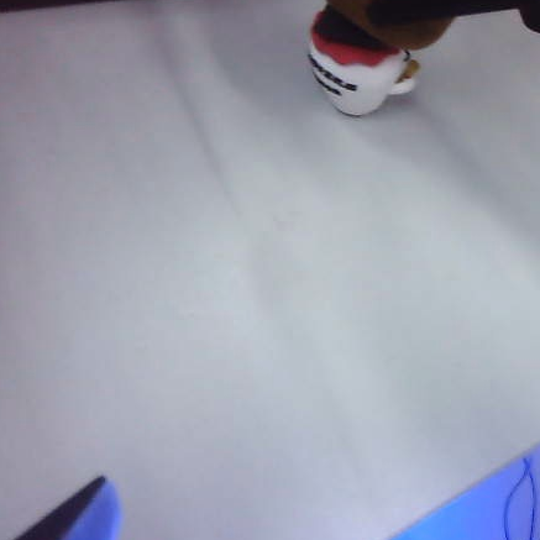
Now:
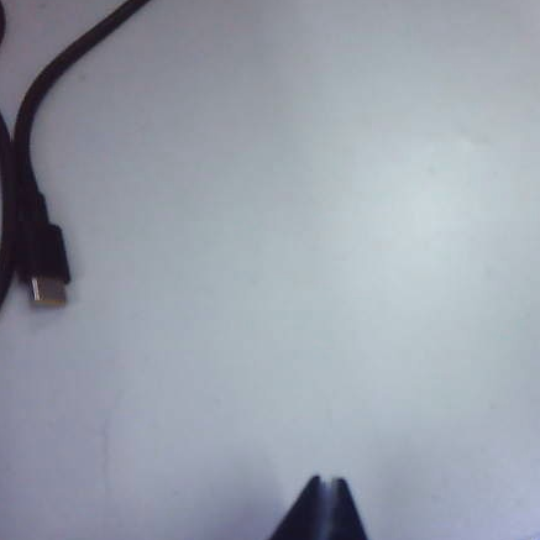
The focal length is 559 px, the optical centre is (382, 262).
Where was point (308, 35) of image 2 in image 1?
[32, 224]
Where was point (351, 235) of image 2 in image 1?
[71, 415]
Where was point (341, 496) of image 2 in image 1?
on the gripper
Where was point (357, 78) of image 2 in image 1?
[80, 263]
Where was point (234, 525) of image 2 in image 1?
out of view
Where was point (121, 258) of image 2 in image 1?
out of view
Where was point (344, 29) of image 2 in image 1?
[67, 215]
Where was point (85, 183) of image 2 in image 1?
out of view
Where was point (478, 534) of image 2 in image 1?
out of view
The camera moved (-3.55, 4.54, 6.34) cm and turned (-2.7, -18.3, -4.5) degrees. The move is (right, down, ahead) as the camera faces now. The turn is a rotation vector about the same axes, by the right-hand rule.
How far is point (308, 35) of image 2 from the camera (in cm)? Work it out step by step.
Match in image 1: (32, 224)
Lens distortion: small
With the camera's turn undone = (32, 224) rotated by (2.7, 18.3, 4.5) degrees = (248, 186)
Parallax in y = 186 − 35 = 151 px
Pixels from centre = 186 − 262 = -76 px
Depth = (focal length × move down − pixels from centre × move ahead) / parallax = (559 × 4.54 − (-76) × 6.34) / 151 = (2537.86 − (-481.84)) / 151 = 3019.7 / 151 = 20.0 cm
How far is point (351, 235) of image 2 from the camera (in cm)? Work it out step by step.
Match in image 1: (71, 415)
Lens distortion: small
With the camera's turn undone = (71, 415) rotated by (2.7, 18.3, 4.5) degrees = (269, 356)
Parallax in y = 356 − 235 = 121 px
Pixels from centre = 356 − 262 = 94 px
Depth = (focal length × move down − pixels from centre × move ahead) / parallax = (559 × 4.54 − 94 × 6.34) / 121 = (2537.86 − 595.96) / 121 = 1941.9 / 121 = 16.0 cm
